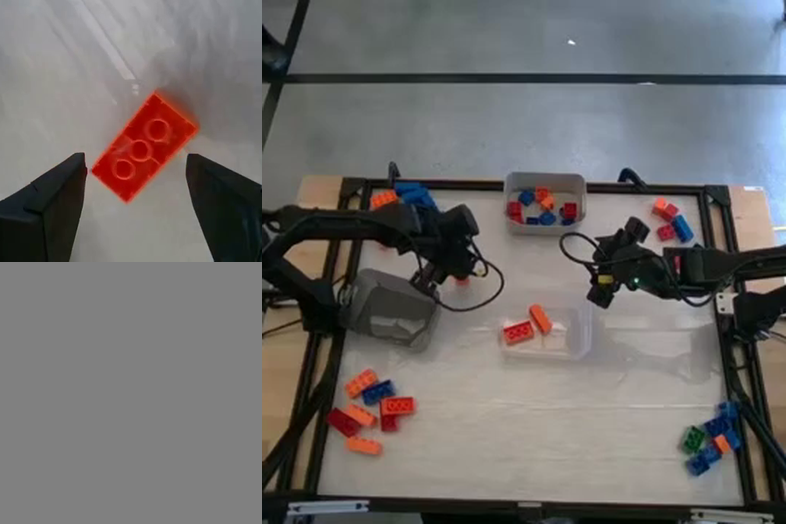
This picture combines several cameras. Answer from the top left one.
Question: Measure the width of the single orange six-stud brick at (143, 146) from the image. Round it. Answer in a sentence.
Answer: A grasp on the single orange six-stud brick at (143, 146) requires a jaw opening of about 3 centimetres.

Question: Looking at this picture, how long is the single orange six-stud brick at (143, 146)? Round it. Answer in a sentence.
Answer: Based on the photo, the length of the single orange six-stud brick at (143, 146) is estimated at 6 centimetres.

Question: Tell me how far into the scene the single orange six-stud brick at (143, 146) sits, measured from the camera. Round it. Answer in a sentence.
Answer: The range from the camera to the single orange six-stud brick at (143, 146) is 14 centimetres.

